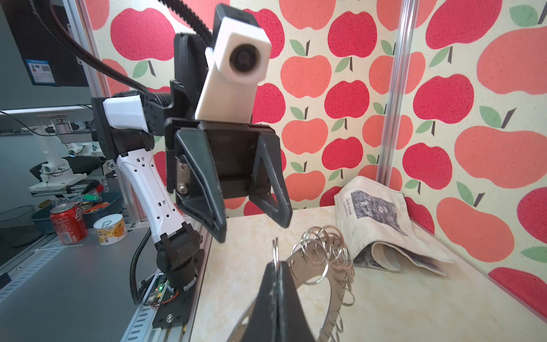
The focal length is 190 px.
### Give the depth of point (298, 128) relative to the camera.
29.2 inches.

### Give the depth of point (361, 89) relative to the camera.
29.0 inches.

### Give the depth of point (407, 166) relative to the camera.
29.1 inches.

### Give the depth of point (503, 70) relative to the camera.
17.8 inches.

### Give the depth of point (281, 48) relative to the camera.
25.4 inches.

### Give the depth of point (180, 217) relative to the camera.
17.7 inches.

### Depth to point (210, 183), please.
4.9 inches.

